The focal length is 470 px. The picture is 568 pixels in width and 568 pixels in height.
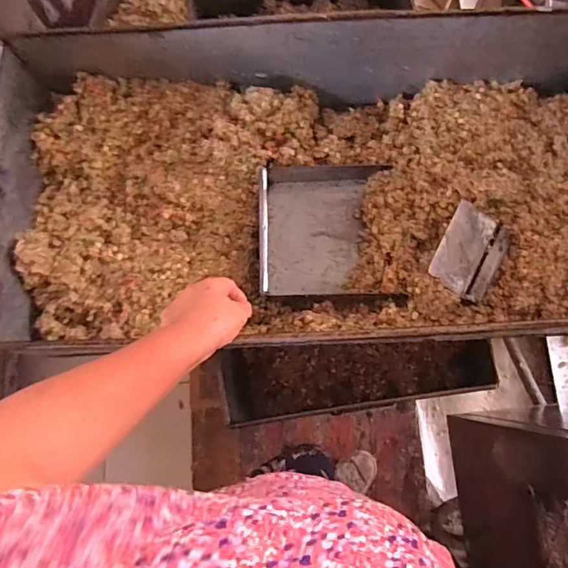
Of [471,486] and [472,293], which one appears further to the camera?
[471,486]

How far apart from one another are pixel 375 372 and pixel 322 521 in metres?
0.62

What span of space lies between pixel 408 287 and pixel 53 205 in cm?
56.5

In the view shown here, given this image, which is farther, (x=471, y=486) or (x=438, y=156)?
(x=471, y=486)

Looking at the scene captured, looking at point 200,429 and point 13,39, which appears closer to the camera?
point 13,39

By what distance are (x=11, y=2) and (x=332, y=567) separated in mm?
2131

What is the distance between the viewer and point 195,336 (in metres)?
0.50

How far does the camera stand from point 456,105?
739mm

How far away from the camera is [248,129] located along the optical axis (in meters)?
0.75

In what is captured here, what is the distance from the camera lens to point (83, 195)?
774mm

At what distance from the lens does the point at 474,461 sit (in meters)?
1.03

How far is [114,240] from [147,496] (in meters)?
0.56

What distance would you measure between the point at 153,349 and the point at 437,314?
1.270ft

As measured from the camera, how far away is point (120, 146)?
0.79 metres

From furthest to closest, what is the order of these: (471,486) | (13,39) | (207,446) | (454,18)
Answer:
(207,446) → (471,486) → (13,39) → (454,18)

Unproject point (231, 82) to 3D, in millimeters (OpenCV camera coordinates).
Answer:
(-84, -336, 783)

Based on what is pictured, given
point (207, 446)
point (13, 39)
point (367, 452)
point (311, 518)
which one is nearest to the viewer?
point (311, 518)

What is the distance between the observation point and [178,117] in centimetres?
77.5

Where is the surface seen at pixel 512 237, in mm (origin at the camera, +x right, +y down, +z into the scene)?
(355, -72, 684)

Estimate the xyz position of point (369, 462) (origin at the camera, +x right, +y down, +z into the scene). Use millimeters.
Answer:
(238, 486, 1265)

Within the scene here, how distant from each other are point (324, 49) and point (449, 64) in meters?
0.20

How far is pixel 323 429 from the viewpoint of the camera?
1348mm

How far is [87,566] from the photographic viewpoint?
21.2 cm
